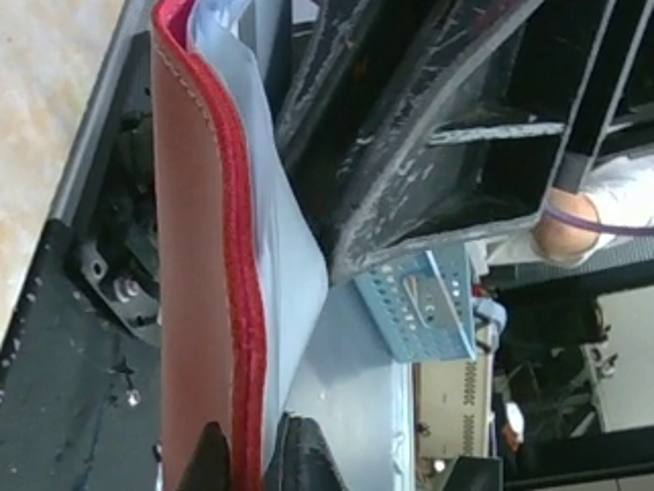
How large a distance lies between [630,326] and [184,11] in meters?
5.503

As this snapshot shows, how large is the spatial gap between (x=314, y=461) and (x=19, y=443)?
0.831ft

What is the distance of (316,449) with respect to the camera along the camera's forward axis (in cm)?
13.2

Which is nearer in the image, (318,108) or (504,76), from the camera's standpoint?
(318,108)

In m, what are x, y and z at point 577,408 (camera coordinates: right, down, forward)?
(1.470, 0.970, 5.241)

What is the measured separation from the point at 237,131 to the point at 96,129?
0.353m

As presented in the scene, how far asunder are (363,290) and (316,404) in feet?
0.643

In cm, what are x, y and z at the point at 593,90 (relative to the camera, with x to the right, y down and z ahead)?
(6.2, -3.6, 21.3)

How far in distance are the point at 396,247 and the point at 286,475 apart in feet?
0.245

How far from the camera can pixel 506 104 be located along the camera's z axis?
0.668 ft

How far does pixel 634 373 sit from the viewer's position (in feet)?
16.713

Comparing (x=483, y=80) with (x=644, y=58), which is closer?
(x=483, y=80)

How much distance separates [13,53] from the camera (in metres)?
0.410

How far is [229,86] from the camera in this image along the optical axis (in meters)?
0.133

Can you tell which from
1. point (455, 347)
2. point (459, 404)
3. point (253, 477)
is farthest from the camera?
point (459, 404)

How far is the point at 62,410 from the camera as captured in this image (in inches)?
14.66

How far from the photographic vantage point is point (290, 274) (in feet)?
0.461

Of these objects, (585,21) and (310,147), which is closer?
(310,147)

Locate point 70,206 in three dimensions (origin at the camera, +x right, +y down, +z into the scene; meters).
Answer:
(-0.123, -0.018, 0.417)

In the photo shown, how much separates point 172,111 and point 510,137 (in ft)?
0.321

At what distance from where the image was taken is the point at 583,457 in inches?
174.15

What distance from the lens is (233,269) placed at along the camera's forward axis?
0.393 feet

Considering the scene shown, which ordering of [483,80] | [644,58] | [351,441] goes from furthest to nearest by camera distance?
[351,441] → [644,58] → [483,80]
